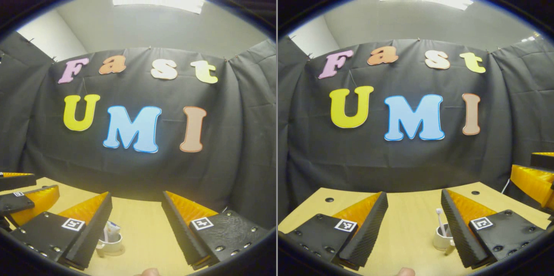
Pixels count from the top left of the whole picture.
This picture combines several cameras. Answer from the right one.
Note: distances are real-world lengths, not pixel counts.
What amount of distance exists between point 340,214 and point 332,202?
0.669 meters

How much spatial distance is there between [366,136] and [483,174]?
0.921m

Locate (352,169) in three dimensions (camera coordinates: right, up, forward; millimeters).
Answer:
(-413, -235, 698)

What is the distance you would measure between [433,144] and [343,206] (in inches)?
26.84

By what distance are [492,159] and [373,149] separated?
88.8cm

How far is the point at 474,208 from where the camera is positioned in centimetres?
8.7

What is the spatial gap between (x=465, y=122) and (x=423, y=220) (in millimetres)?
709

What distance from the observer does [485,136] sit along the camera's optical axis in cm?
81.7

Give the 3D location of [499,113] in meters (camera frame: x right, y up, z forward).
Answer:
(0.680, 0.236, 0.814)

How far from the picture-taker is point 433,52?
723mm

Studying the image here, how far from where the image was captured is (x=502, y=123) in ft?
2.707

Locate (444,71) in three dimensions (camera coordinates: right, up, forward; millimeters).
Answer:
(206, 537, 742)

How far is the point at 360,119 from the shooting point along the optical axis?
689mm

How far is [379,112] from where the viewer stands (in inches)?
27.79

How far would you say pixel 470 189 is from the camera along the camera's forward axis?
2.383ft

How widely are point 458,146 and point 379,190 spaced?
631mm

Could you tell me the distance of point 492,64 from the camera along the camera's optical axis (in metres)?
0.781

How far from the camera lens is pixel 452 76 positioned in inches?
29.56
